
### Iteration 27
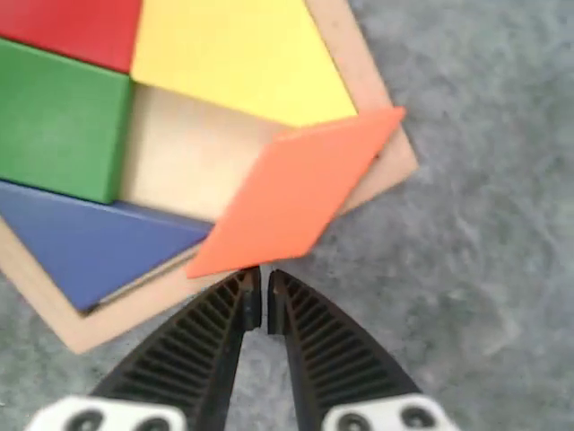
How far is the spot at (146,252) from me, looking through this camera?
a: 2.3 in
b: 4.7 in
b
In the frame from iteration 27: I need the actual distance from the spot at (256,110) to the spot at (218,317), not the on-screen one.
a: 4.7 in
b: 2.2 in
b

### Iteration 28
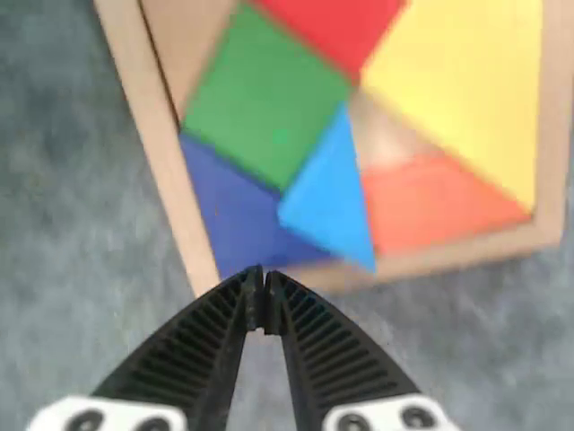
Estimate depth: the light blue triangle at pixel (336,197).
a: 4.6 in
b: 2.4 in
a
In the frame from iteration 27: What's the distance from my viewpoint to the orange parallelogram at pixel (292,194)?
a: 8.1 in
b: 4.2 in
b
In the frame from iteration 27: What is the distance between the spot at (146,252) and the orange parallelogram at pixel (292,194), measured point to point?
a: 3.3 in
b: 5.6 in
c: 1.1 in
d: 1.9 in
d
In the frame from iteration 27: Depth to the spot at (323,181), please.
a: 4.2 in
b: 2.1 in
a
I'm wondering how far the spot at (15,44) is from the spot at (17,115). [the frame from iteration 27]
0.7 in
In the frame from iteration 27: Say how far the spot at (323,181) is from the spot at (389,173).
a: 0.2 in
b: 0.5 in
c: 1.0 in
c
